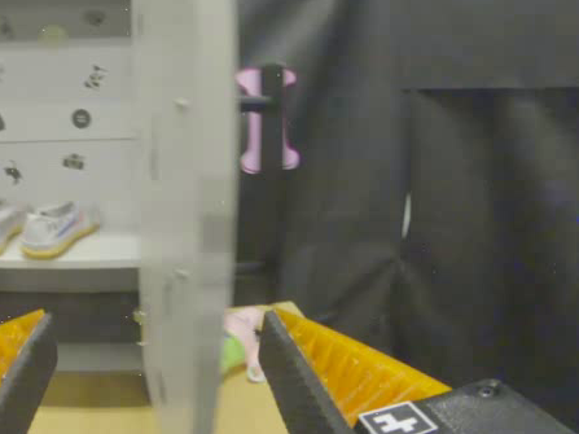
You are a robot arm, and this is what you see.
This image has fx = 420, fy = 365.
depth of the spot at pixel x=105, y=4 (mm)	615
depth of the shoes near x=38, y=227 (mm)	525
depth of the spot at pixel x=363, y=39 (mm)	987
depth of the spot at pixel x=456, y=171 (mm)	978
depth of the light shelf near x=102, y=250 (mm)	564
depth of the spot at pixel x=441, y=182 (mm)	1023
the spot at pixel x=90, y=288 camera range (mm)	768
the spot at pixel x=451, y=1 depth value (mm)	831
